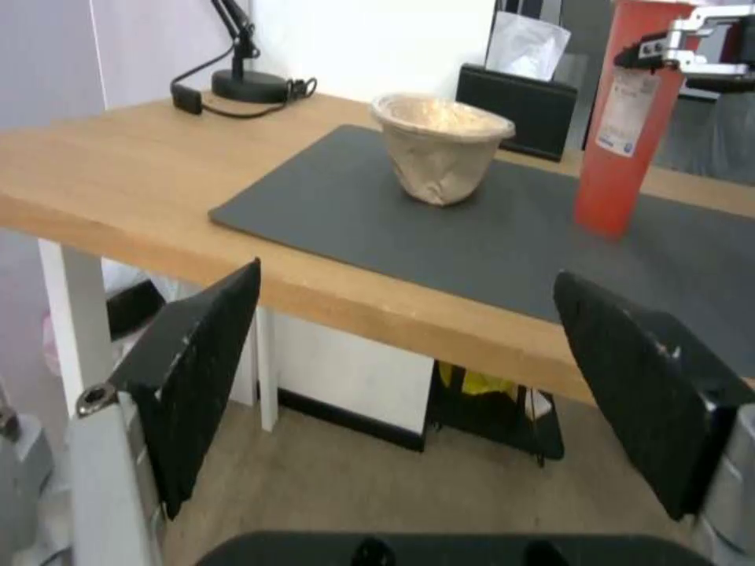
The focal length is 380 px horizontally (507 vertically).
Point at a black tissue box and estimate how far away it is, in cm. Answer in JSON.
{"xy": [539, 104], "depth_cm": 65.4}
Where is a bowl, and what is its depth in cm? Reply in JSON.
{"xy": [441, 142], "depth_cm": 34.4}
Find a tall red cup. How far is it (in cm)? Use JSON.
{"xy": [635, 101], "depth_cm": 35.9}
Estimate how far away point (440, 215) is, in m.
0.388
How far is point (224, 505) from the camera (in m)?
1.021
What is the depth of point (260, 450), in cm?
115.2
